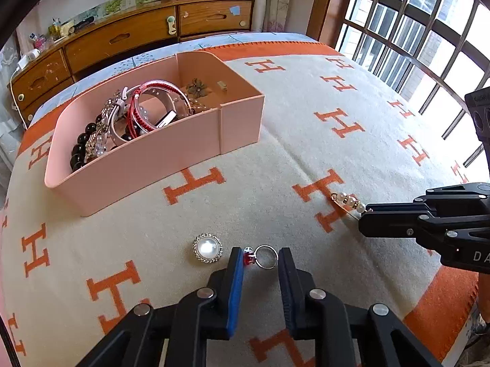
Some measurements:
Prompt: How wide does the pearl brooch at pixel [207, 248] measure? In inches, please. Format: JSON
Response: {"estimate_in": 0.7}

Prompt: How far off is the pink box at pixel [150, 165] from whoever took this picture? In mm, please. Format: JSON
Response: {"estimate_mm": 134}

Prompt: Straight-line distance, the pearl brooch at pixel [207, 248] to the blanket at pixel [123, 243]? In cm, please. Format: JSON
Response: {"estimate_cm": 6.4}

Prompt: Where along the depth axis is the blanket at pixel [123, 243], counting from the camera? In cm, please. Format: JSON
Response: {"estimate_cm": 12.4}

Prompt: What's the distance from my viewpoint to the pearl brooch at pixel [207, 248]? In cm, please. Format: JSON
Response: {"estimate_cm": 12.7}

